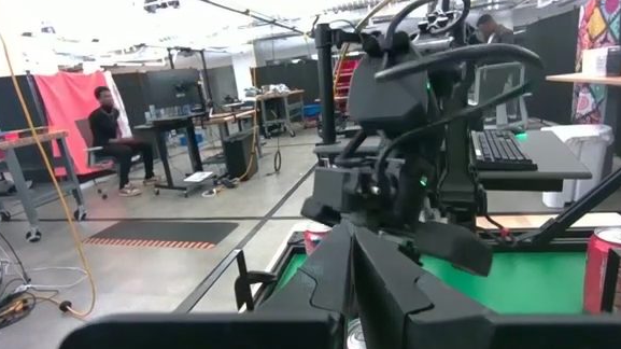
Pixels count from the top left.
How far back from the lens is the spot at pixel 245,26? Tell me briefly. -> Roughly 5.55 meters.
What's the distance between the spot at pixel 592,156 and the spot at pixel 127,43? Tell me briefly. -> 5.98 meters or so.
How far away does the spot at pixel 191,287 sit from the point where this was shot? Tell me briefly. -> Around 2.33 meters.
